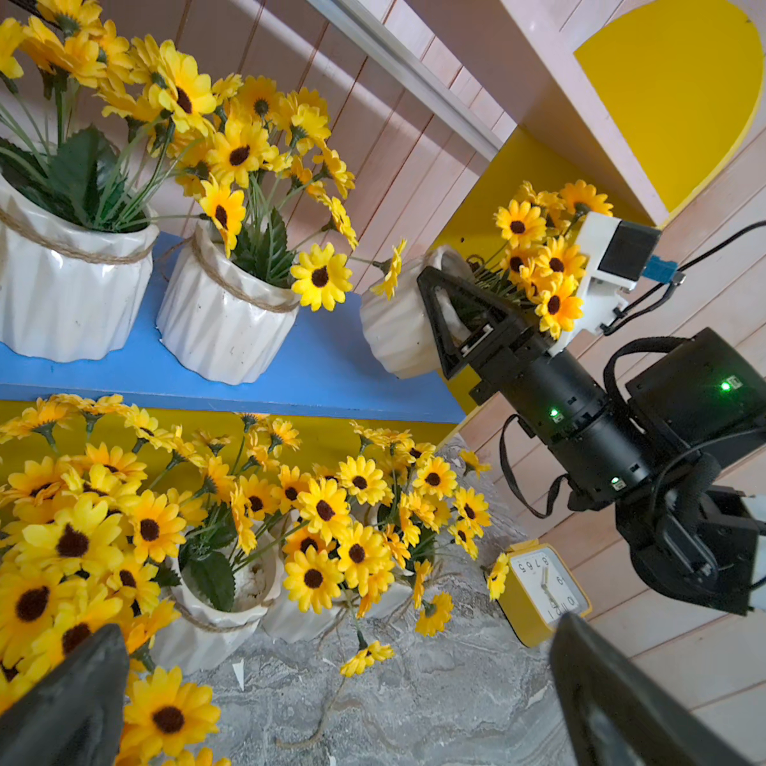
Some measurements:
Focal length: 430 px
Operator: Would you say the blue board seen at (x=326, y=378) is left or right of the gripper?
Robot: left
Operator: Would you say the white ribbed sunflower pot seen at (x=53, y=280) is left or right of the gripper?
Robot: left
Operator: What's the approach-axis offset to the blue board from the fingertips? In millimeters, please.
Robot: 292
Operator: If the hand keeps moving straight where it points, how far until the fingertips are level with the white ribbed sunflower pot seen at (x=53, y=280)? In millimeters, please.
Robot: 152
